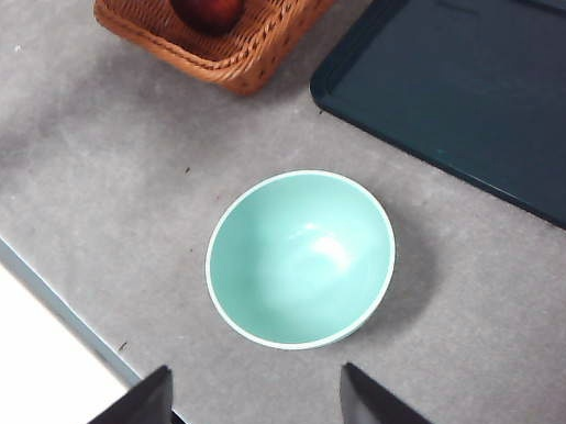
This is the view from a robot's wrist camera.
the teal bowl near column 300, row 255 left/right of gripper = right
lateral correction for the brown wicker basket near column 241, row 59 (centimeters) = left 1.0
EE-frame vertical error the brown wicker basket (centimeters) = up 7.9
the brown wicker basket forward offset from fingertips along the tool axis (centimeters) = 30.1
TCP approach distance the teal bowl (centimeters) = 23.7
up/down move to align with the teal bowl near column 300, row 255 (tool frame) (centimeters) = down 5.5
